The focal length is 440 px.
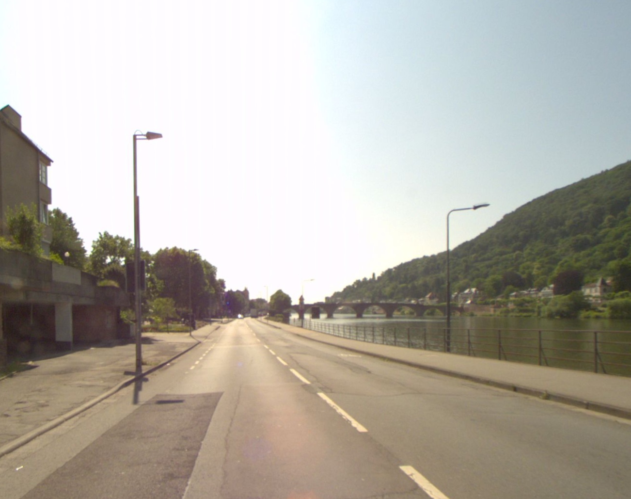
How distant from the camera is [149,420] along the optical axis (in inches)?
276

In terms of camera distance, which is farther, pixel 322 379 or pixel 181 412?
pixel 322 379

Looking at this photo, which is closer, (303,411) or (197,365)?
(303,411)

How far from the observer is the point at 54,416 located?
22.4 feet

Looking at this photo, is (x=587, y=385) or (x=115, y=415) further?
(x=587, y=385)

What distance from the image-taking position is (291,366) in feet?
54.4

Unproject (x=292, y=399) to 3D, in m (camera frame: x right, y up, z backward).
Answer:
(-0.53, -3.24, -9.27)

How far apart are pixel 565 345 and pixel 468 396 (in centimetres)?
331

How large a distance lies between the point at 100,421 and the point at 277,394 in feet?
14.1

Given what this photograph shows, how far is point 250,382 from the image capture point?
1204 cm

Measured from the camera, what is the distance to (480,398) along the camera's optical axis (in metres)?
11.1

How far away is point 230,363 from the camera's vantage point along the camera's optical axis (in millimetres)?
16574

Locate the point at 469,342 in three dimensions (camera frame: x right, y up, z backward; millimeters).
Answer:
(5644, -3606, -17822)

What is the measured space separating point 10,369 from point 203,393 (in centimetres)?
768

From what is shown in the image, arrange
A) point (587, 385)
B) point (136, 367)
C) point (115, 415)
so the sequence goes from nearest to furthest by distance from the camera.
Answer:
point (115, 415)
point (587, 385)
point (136, 367)

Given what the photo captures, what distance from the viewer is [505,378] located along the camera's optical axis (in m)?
13.7

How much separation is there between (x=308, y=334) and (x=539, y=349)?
35.9 m

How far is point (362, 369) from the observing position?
17.0 metres

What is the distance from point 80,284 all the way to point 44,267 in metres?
7.62

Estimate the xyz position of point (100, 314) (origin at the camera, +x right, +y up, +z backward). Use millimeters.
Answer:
(-14702, -4280, -27655)

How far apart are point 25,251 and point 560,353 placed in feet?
55.2

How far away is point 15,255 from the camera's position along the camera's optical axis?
13568mm

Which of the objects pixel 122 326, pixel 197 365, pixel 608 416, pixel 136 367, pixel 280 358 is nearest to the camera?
pixel 608 416
